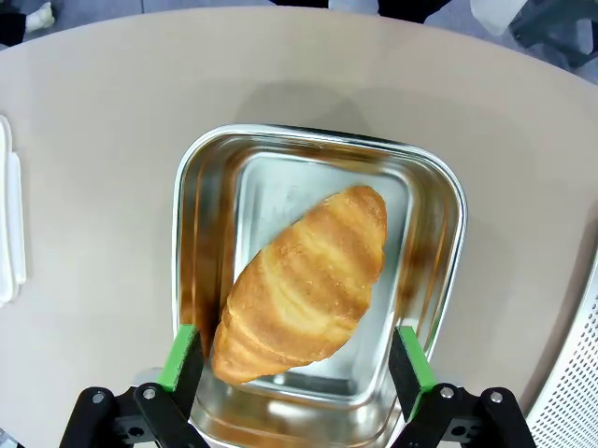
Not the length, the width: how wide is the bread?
~6.5 centimeters

